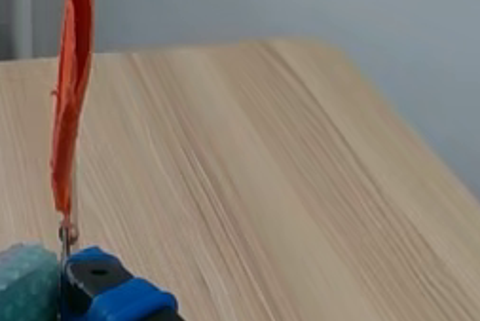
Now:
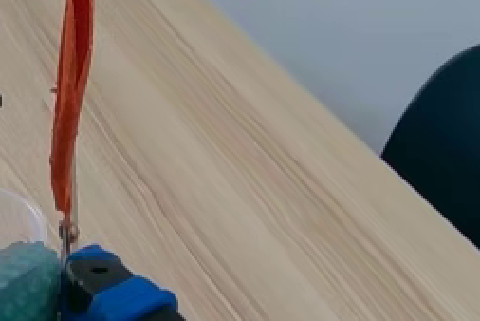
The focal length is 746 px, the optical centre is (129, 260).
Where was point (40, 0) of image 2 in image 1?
[194, 110]
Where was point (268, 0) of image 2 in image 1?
[451, 82]
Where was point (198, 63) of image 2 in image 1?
[389, 212]
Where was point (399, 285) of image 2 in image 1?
out of view
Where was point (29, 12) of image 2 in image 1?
[181, 127]
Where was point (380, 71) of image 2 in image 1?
out of view
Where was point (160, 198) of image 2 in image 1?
out of view
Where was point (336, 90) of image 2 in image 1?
out of view
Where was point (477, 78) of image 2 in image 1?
out of view
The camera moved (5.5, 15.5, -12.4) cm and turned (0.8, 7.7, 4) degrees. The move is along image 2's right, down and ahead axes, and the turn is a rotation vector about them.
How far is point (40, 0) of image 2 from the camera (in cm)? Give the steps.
Match in image 1: (194, 110)
Lens distortion: small
With the camera's turn undone = (194, 110) rotated by (-0.8, -7.7, -4) degrees = (83, 120)
Shift in y = 120 - 0 = 120 px
Pixels from centre = 120 - 260 = -140 px
Depth = (focal length · move down - pixels from centre · move ahead) / shift = (746 · 15.5 - (-140) · (-12.4)) / 120 = (11563 - 1736) / 120 = 9827 / 120 = 81.9 cm
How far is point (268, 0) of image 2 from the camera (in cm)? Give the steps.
Match in image 1: (451, 82)
Lens distortion: small
With the camera's turn undone = (451, 82) rotated by (-0.8, -7.7, -4) degrees = (325, 83)
Shift in y = 83 - 0 = 83 px
Pixels from centre = 83 - 260 = -177 px
Depth = (focal length · move down - pixels from centre · move ahead) / shift = (746 · 15.5 - (-177) · (-12.4)) / 83 = (11563 - 2194.8) / 83 = 9368.2 / 83 = 112.9 cm
